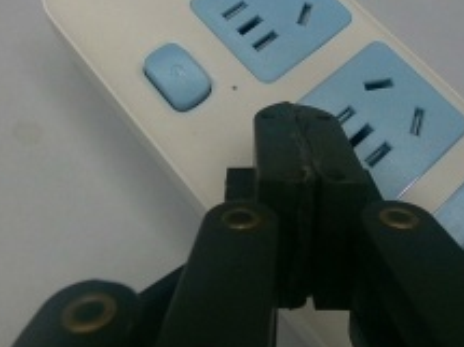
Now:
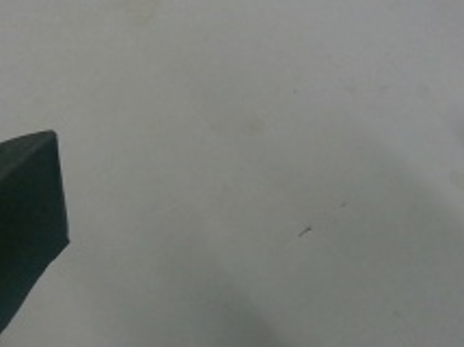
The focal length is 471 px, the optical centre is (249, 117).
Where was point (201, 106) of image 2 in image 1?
out of view
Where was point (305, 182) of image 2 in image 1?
out of view
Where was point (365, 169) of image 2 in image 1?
out of view
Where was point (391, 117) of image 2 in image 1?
out of view
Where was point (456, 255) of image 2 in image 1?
[11, 240]
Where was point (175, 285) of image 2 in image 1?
out of view
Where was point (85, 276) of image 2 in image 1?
out of view
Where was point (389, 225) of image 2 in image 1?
out of view
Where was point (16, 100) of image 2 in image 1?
out of view
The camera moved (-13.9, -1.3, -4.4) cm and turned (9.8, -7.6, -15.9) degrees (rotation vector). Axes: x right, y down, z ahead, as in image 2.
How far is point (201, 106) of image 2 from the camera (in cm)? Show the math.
In image 1: out of view, so can't triangulate
Estimated depth ≈ 20.8 cm
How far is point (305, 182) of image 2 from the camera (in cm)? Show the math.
In image 1: out of view, so can't triangulate
Estimated depth ≈ 19.1 cm
